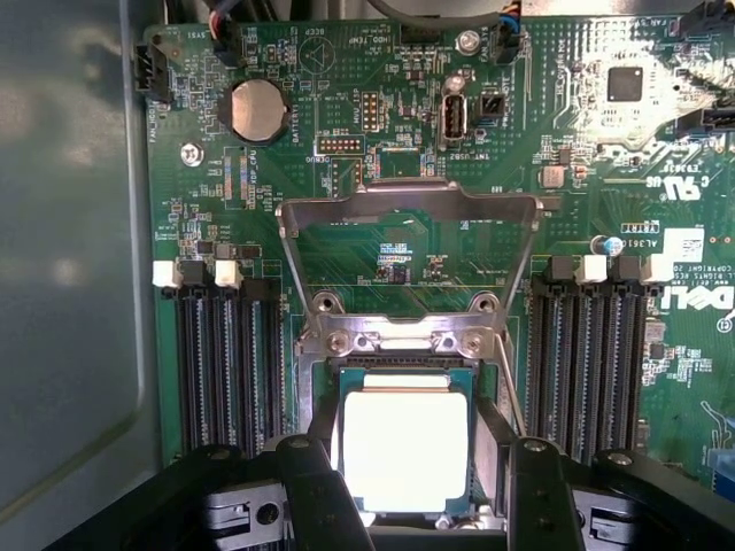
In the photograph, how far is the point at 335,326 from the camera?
15.5cm

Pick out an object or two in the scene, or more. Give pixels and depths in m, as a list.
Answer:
- cpu cover [409,198]: 0.100 m
- round coin battery [256,111]: 0.149 m

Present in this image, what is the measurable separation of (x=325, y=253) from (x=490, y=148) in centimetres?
6.6

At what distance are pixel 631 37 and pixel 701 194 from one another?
5.7 cm

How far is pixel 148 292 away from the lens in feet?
0.523

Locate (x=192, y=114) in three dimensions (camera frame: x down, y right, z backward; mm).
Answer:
(-58, -60, -155)

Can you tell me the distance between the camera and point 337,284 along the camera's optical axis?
15.9 centimetres

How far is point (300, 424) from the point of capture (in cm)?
16.2

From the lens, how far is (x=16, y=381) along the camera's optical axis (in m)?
0.107

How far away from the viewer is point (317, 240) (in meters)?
0.157

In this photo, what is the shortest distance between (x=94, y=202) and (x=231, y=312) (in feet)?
0.177

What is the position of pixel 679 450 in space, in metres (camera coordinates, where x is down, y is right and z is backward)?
(0.060, 0.111, -0.159)

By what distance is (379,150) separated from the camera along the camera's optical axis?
0.503ft

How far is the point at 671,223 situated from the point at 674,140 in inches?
1.07

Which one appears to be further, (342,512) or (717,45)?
(717,45)

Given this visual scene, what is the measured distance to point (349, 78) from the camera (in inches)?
5.95

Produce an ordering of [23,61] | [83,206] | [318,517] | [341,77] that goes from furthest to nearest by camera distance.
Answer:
[341,77], [83,206], [23,61], [318,517]

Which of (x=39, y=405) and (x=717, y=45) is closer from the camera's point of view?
(x=39, y=405)
